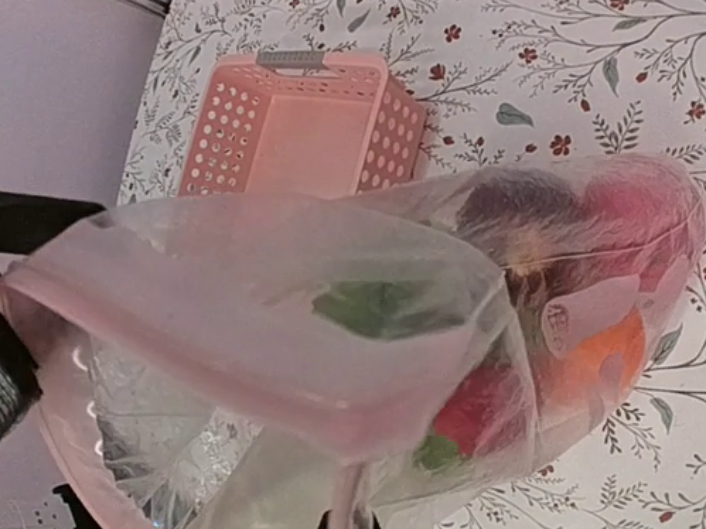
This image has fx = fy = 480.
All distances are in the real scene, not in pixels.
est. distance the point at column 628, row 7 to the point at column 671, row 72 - 64 mm
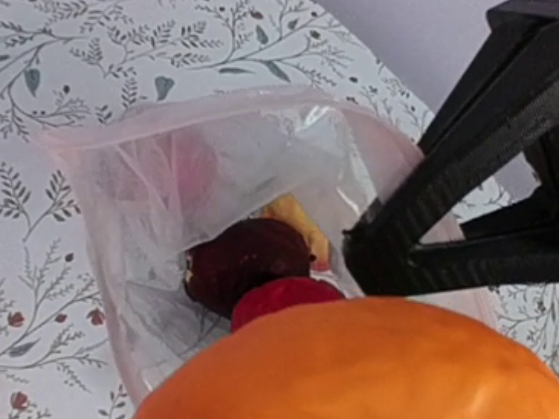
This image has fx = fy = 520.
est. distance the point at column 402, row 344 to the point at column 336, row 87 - 522 mm
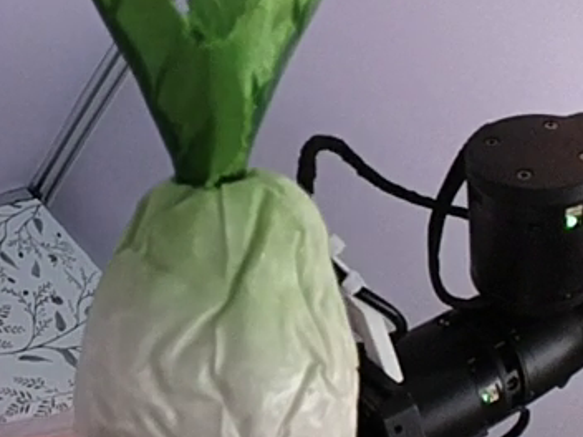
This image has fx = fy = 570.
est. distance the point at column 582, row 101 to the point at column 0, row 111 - 681 mm
